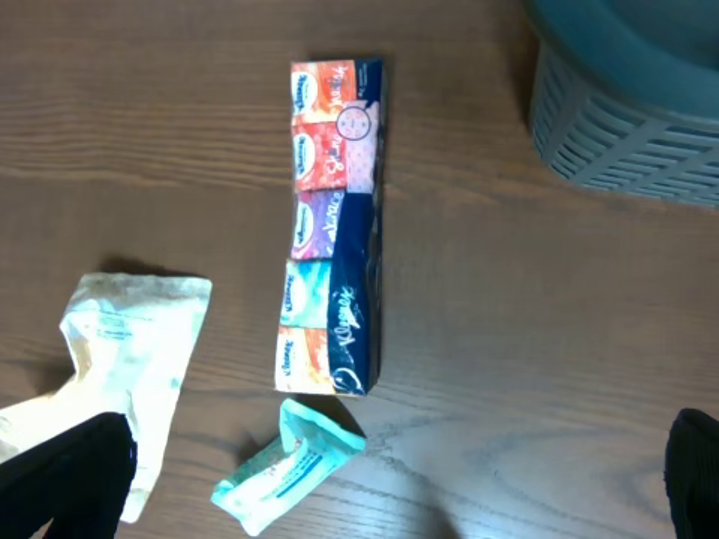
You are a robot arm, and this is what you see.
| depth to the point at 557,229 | 0.40 metres |
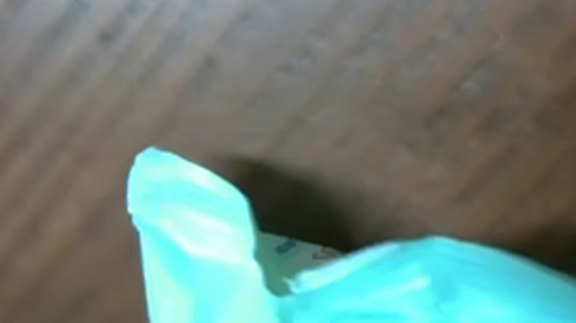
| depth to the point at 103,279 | 0.10 metres |
